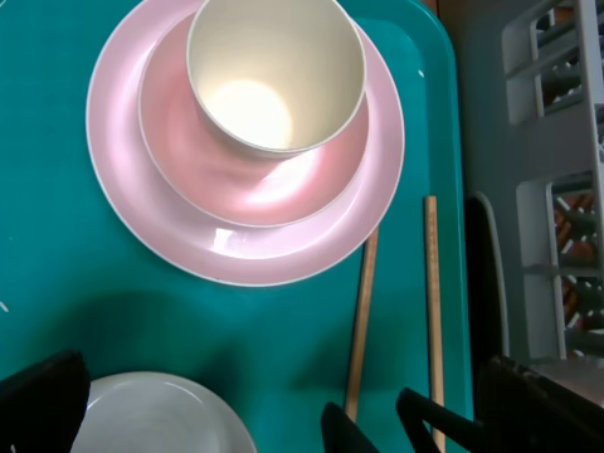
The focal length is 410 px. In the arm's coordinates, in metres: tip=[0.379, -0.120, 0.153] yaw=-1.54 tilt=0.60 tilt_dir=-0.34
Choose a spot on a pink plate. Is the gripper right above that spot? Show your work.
Pink plate: pixel (238, 256)
Going straight down, the gripper lands at: (221, 306)
Error right in the picture ≈ 0.007 m
Error up in the picture ≈ 0.031 m
Picture right, in the arm's axes = (cos(yaw), sin(yaw)) = (cos(-1.54), sin(-1.54)) = (0.031, -1.000)
Picture up, in the arm's axes = (-sin(yaw), cos(yaw)) = (1.000, 0.031)
Move = error right × picture right + error up × picture up = 0.007 × (0.031, -1.000) + 0.031 × (1.000, 0.031) = (0.031, -0.006) m
Goal = tip + move = (0.379, -0.120) + (0.031, -0.006) = (0.410, -0.126) m
Length of the move = √(0.031² + (-0.006)²) = 0.032 m
Lined up (within 0.02 m)? 0.032 ≥ 0.02, so no
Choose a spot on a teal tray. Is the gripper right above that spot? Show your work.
Teal tray: pixel (39, 249)
Going straight down, the gripper lands at: (221, 306)
Error right in the picture ≈ -0.102 m
Error up in the picture ≈ 0.033 m
Picture right, in the arm's axes = (cos(yaw), sin(yaw)) = (cos(-1.54), sin(-1.54)) = (0.031, -1.000)
Picture up, in the arm's axes = (-sin(yaw), cos(yaw)) = (1.000, 0.031)
Move = error right × picture right + error up × picture up = -0.102 × (0.031, -1.000) + 0.033 × (1.000, 0.031) = (0.030, 0.103) m
Goal = tip + move = (0.379, -0.120) + (0.030, 0.103) = (0.409, -0.017) m
Length of the move = √(0.030² + 0.103²) = 0.107 m
Lined up (within 0.02 m)? 0.107 ≥ 0.02, so no
